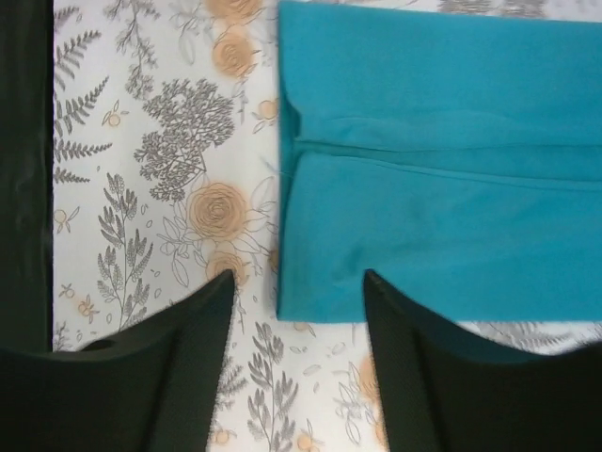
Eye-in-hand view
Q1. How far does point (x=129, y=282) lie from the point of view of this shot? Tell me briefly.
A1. Estimated at 25.0cm.

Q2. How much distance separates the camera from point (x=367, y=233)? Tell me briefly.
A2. About 25.9cm.

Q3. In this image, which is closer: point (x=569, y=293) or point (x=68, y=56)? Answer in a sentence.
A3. The closer one is point (x=68, y=56).

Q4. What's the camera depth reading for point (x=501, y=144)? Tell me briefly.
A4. Depth: 26.0cm.

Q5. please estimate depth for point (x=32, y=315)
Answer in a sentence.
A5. It's roughly 24.5cm from the lens.

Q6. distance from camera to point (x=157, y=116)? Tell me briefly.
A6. Somewhere near 24.6cm.

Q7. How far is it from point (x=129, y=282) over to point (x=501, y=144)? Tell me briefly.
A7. Somewhere around 27.7cm.

